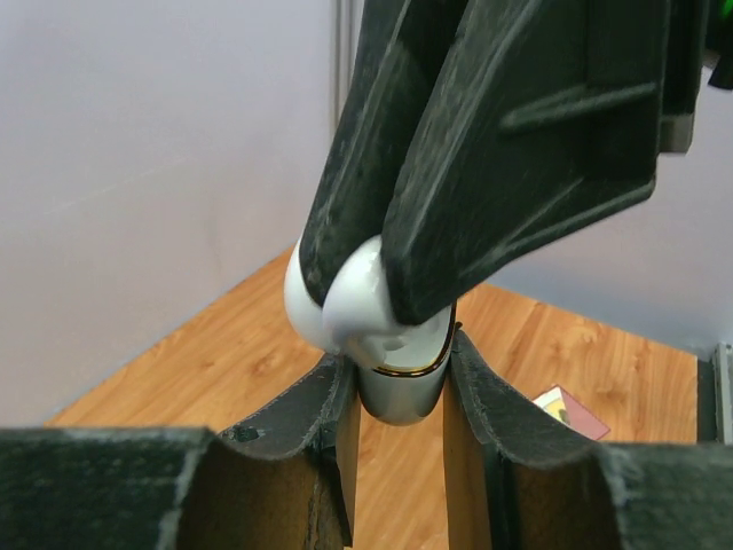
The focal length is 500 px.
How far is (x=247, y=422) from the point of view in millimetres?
84

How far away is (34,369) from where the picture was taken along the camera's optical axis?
0.57 meters

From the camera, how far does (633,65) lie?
9.7 cm

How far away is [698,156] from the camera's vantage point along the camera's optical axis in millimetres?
647

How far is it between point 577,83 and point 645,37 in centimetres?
1.6

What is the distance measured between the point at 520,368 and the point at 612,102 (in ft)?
2.13

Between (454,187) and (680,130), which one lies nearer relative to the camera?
(454,187)

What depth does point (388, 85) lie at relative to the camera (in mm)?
89

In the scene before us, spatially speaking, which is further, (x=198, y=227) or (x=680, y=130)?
(x=198, y=227)

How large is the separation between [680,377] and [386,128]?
78.1cm

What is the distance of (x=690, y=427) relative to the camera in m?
0.62

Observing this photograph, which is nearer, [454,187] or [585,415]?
[454,187]

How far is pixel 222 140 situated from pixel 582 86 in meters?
0.67

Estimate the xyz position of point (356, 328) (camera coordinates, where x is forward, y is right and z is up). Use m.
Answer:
(0.087, -0.001, -0.009)

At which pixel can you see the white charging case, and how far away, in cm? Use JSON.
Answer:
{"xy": [401, 391], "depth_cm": 10.8}

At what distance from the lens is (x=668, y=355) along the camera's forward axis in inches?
28.76

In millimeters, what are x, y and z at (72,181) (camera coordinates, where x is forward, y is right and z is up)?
(541, -304, 97)

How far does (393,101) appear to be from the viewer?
8.9cm
